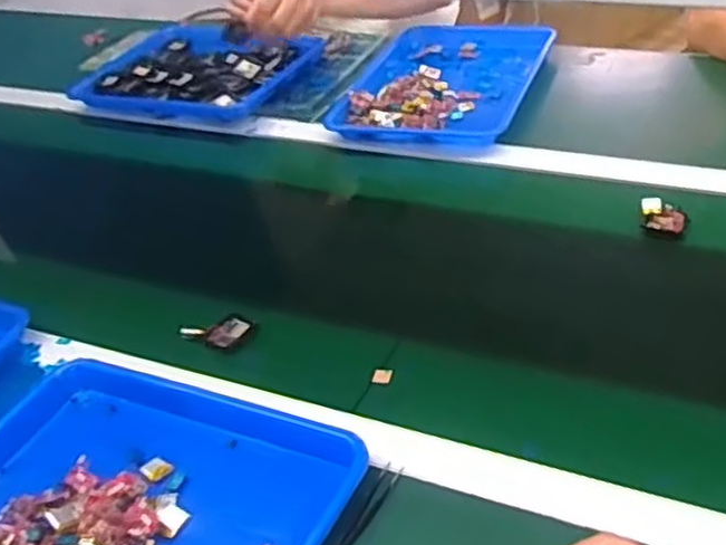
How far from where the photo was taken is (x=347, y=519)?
565mm

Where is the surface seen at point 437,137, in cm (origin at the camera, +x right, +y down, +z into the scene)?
(9.9, -16.5, 94.9)

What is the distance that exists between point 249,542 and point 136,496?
0.10m

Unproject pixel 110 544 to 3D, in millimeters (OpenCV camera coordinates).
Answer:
(-175, 197, 579)

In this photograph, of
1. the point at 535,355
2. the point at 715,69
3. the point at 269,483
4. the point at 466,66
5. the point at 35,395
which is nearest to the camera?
the point at 269,483

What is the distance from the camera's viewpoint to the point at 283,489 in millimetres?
594

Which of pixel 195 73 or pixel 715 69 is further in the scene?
pixel 195 73

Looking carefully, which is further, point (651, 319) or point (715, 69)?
point (715, 69)

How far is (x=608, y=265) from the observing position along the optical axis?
0.77 meters

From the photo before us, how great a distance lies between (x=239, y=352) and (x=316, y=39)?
23.29 inches

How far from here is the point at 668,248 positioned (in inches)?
29.51

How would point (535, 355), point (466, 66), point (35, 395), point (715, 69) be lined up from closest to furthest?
1. point (35, 395)
2. point (535, 355)
3. point (715, 69)
4. point (466, 66)

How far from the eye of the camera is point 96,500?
0.60m

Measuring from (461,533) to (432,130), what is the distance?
1.754 ft

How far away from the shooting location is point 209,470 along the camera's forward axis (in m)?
0.63

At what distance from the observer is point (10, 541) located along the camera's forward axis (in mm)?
617

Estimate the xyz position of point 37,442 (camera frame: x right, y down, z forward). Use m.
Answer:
(-0.268, 0.147, 0.701)

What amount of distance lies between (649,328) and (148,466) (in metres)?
0.51

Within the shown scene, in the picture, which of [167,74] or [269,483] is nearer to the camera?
[269,483]

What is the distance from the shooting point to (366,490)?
576 mm

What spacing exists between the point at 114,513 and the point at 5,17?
57.74 inches

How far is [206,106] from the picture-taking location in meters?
1.10

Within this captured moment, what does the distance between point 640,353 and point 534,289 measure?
13.6cm
